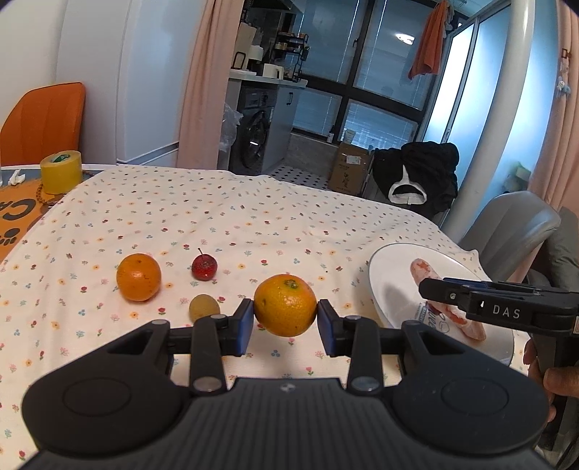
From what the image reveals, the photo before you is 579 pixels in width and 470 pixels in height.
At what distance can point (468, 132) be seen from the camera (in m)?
1.227

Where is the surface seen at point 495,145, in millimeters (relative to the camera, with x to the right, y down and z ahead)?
(959, -444, 896)

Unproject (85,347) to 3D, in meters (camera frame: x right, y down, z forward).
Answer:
(-0.159, 0.083, 0.156)

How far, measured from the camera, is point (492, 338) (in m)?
0.237

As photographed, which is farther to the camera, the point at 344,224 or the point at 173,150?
the point at 173,150

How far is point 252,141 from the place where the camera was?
1.773 meters

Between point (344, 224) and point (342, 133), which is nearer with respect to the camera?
point (344, 224)

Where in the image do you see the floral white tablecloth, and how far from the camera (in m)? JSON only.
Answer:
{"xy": [224, 224], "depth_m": 0.339}

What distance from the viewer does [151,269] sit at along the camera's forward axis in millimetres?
209

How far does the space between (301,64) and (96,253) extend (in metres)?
2.741

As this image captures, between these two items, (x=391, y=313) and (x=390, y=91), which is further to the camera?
(x=390, y=91)

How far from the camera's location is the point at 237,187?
41.9cm

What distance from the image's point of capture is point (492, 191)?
1005 millimetres

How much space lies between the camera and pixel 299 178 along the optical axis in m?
2.563

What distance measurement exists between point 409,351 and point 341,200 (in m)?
0.437

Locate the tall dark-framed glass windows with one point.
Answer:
(383,75)

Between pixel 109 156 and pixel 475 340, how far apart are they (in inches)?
43.21

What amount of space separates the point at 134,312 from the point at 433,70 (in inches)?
84.92

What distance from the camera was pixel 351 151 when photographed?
7.704 ft
